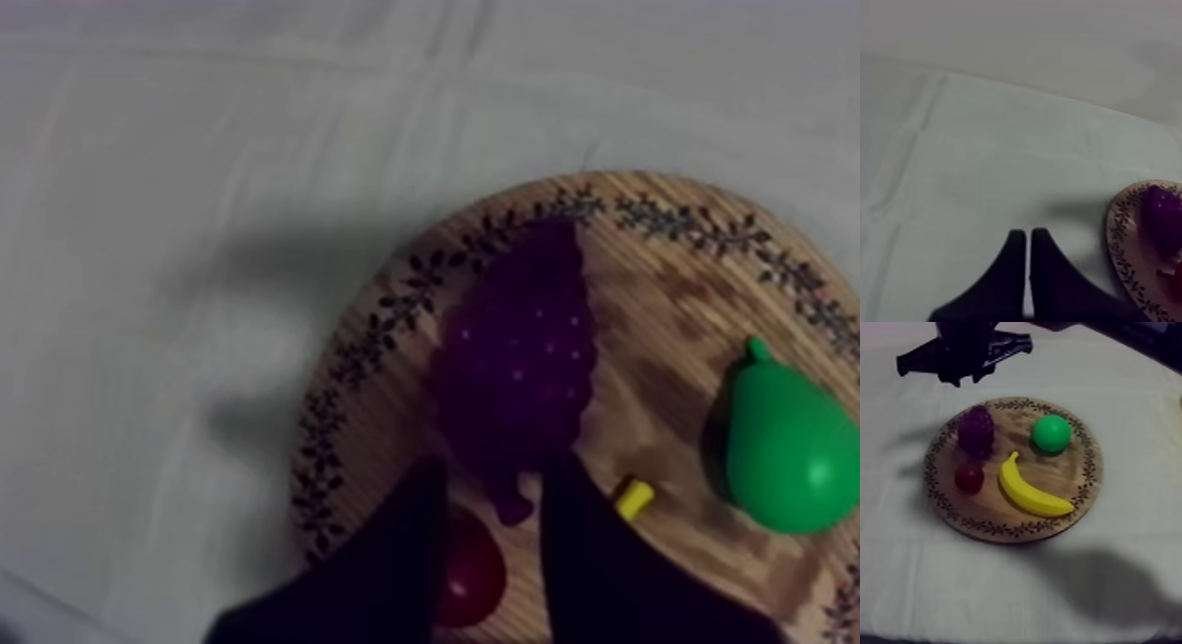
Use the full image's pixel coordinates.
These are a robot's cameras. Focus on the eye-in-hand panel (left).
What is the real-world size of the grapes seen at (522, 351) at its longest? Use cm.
about 9.6 centimetres
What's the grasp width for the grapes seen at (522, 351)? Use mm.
about 64 millimetres
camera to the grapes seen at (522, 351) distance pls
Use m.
about 0.254 metres
